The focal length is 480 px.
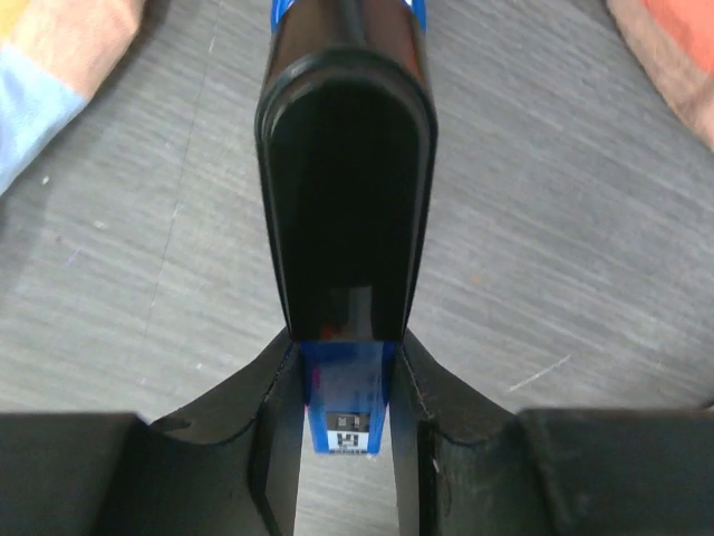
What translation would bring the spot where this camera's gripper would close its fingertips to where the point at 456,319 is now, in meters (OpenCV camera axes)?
(0.043, 0.000, 0.040)

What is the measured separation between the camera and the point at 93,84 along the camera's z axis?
0.136 metres

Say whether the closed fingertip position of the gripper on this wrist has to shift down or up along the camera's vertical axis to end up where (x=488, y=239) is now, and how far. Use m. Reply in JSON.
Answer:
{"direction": "up", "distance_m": 0.030}

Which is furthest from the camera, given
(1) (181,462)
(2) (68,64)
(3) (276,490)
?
(2) (68,64)

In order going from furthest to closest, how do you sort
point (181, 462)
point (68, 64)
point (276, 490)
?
point (68, 64) > point (276, 490) > point (181, 462)

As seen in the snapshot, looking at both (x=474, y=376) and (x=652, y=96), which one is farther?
(x=474, y=376)

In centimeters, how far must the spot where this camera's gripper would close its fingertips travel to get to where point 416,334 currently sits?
5.0

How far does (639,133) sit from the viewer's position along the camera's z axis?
0.538ft

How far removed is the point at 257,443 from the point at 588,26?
155 millimetres

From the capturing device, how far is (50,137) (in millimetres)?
140

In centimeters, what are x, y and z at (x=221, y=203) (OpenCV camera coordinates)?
(-4.7, -2.2, 16.6)

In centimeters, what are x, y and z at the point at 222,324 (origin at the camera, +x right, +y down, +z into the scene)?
(-5.1, 2.2, 18.4)

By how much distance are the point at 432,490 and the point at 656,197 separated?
0.155 meters

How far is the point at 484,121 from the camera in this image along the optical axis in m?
0.160

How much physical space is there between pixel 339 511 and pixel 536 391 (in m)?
0.108

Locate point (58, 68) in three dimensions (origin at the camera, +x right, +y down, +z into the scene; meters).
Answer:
(-0.081, -0.054, 0.129)

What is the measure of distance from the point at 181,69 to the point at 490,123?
0.100 meters

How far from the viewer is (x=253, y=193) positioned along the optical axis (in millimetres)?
165

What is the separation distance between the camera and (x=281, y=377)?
0.098 m

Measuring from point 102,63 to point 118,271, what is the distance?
0.238 feet

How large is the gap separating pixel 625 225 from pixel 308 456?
0.160 meters

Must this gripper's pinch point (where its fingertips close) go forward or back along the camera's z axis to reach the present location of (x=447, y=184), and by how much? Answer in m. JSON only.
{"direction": "forward", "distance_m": 0.019}

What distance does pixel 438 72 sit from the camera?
0.153 metres

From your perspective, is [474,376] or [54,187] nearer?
[54,187]

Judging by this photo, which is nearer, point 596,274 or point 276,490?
point 276,490

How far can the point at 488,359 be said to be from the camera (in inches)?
7.77

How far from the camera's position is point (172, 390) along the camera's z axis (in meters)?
0.195
